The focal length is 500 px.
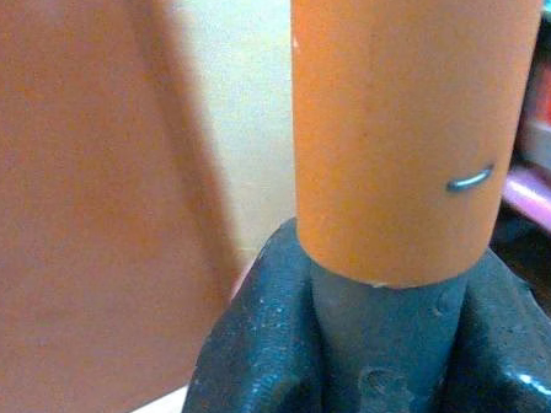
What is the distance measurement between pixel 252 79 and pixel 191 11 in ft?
0.41

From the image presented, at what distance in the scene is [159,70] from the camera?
0.67 meters

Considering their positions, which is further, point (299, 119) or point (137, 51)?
point (137, 51)

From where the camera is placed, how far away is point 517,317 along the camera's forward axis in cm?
6.3

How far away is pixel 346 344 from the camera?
65 mm

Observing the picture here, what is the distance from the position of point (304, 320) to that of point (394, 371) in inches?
0.54

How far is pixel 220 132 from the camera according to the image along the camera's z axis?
74.9 cm

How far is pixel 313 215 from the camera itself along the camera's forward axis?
2.36 inches

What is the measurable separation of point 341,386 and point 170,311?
853 millimetres

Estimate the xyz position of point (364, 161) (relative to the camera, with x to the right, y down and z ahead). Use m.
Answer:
(0.010, -0.005, 0.054)

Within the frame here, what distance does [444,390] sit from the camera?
0.07 metres

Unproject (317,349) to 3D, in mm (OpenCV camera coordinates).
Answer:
(6, 19, 67)

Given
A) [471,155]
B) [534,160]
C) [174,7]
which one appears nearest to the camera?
[471,155]

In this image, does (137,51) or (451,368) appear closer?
(451,368)

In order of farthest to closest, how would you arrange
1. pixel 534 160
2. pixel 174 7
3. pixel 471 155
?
pixel 534 160 > pixel 174 7 > pixel 471 155

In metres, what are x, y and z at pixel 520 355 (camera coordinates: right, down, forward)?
(0.030, 0.018, 0.058)

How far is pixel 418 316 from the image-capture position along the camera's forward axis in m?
0.06

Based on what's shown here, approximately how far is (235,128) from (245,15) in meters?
0.16

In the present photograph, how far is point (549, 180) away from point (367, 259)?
2.643 feet

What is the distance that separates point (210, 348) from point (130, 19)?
2.058 feet

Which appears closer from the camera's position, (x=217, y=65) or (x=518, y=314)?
(x=518, y=314)

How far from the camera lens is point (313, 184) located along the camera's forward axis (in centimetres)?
5.8

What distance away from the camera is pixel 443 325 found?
0.204ft
